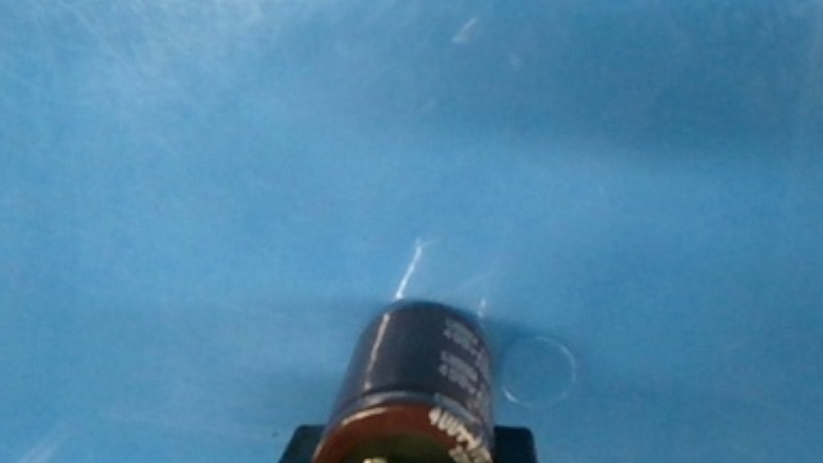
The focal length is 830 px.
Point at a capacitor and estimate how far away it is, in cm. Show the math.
Location: (408, 425)
Opposite edges: (323, 435), (493, 435)
Size in the image = 493 - 323 = 170 px
Real size: about 2.7 cm
Distance = focal length * real size / size in the image = 830 * 2.7 / 170 = 13.2 cm
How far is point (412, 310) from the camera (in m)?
0.169
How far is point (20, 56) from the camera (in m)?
0.166
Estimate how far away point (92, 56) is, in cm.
16.5
